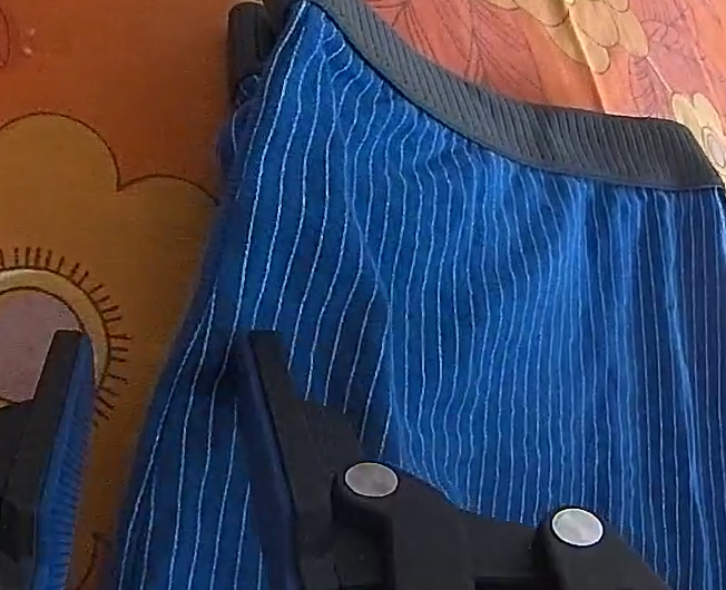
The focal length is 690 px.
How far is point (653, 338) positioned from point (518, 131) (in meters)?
0.078

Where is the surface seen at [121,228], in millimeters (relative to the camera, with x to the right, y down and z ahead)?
(-53, -14, 145)

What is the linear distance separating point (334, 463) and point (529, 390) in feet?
0.323

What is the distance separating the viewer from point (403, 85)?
0.564ft

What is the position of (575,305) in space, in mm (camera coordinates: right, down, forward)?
(63, 5, 196)

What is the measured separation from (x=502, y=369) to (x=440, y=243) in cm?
3.6

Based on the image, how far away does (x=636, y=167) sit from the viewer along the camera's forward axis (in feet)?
0.725

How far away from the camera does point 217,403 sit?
5.06 inches

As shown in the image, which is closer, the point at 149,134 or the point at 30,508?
the point at 30,508

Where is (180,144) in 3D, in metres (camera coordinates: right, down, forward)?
(-0.044, -0.036, 0.159)

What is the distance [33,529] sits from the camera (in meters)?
0.071

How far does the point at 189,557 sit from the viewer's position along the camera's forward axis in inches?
4.70

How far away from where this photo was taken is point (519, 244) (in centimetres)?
18.8

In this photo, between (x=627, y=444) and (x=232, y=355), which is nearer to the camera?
(x=232, y=355)

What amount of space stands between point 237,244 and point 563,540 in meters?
0.085

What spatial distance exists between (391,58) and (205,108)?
0.165ft

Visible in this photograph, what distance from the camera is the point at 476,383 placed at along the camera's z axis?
170 millimetres

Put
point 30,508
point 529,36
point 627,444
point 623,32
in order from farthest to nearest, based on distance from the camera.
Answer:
point 623,32 > point 529,36 > point 627,444 > point 30,508

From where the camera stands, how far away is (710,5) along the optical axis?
15.96 inches

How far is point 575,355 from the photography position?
19.2 cm

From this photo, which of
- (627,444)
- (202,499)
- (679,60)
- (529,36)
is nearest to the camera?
(202,499)

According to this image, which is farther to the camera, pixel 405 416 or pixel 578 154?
pixel 578 154

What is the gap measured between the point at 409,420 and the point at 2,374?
0.288ft
